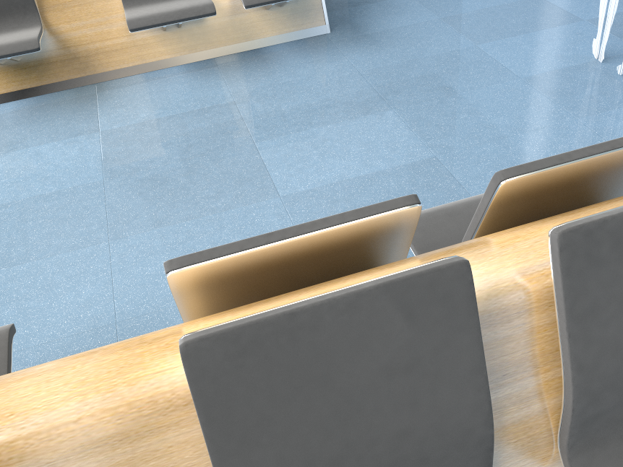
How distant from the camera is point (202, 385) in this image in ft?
3.29

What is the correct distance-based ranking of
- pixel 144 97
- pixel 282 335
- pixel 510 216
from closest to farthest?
pixel 282 335, pixel 510 216, pixel 144 97

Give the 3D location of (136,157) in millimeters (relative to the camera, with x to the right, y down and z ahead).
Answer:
(-861, -374, 3156)

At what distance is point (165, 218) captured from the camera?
2743 mm

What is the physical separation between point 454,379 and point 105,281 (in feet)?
5.60

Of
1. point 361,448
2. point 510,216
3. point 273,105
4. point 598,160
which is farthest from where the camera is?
point 273,105

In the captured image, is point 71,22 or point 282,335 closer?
point 282,335

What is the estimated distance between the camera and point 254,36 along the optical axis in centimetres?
403

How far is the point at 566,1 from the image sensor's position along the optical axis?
4155mm

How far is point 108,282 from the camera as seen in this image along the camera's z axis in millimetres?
2461

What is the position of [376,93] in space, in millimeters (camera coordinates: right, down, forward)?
(348, -755, 3430)

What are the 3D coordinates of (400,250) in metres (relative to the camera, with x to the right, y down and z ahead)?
(0.19, 0.04, 1.35)

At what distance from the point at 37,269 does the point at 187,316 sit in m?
1.52

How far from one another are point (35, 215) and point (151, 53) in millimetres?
1493

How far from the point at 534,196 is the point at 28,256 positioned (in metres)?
2.09

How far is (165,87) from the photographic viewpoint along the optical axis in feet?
12.3

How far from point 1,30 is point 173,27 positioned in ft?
3.15

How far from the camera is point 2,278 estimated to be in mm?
2539

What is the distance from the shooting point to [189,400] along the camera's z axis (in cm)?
108

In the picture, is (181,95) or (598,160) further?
(181,95)

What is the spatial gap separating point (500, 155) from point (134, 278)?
166 cm

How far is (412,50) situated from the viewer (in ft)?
12.5

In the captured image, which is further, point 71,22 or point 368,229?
point 71,22
